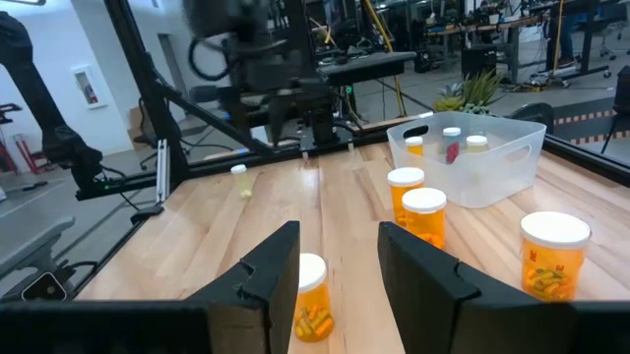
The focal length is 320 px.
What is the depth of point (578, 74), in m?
3.419
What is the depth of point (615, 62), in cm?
344.1
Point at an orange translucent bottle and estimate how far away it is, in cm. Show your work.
Location: (423, 200)
Endpoints: (407, 217), (445, 218)
Apparent size = √((445 - 407)² + (218 - 217)²) = 38 px
True size ≈ 4.0 cm
Depth = focal length · true size / apparent size = 320 · 4.0 / 38 = 33.7 cm
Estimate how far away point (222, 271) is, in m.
0.402
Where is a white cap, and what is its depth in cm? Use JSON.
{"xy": [552, 229], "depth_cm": 25.4}
